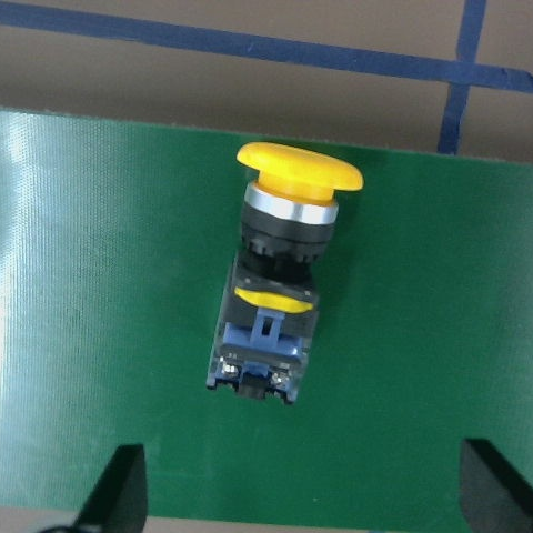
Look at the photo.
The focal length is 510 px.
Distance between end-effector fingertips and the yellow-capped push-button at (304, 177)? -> approx 8.6 cm
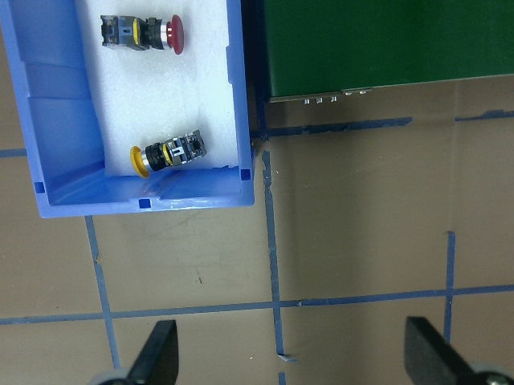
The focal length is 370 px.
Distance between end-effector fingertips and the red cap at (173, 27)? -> approx 33.5 cm
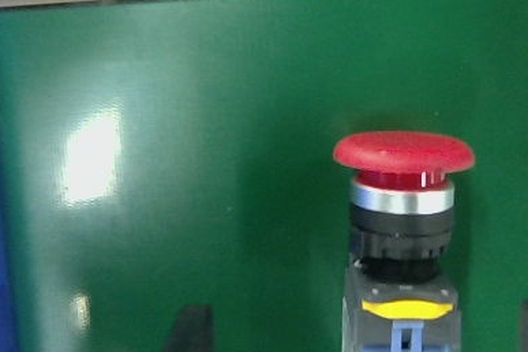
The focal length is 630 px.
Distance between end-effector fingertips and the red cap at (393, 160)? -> approx 4.8 cm
